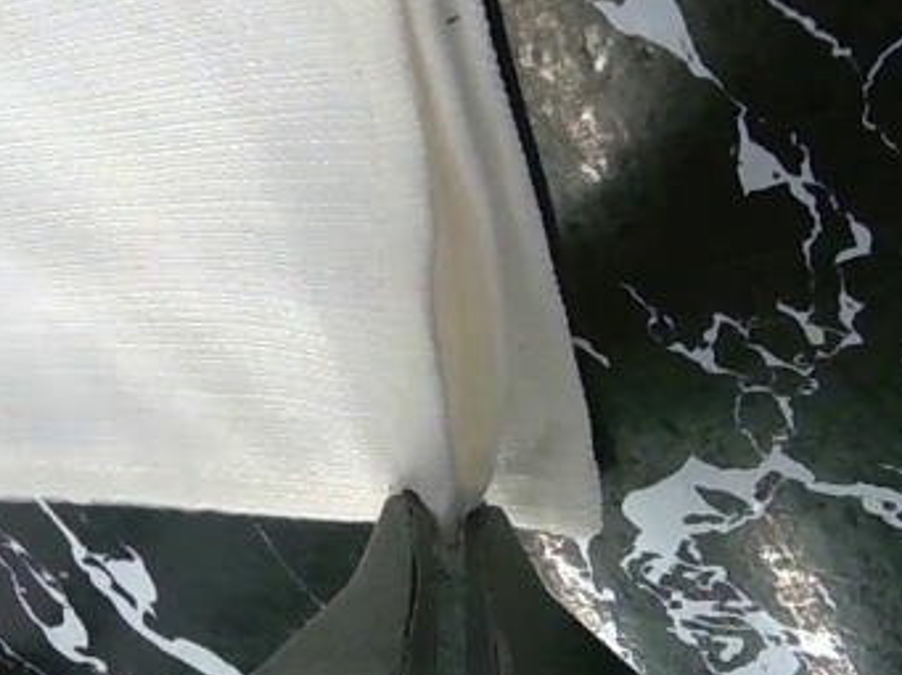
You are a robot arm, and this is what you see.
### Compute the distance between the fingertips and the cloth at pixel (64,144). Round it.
It's 3 inches.

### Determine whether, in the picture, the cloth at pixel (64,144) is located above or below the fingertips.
The cloth at pixel (64,144) appears above the fingertips in the picture.

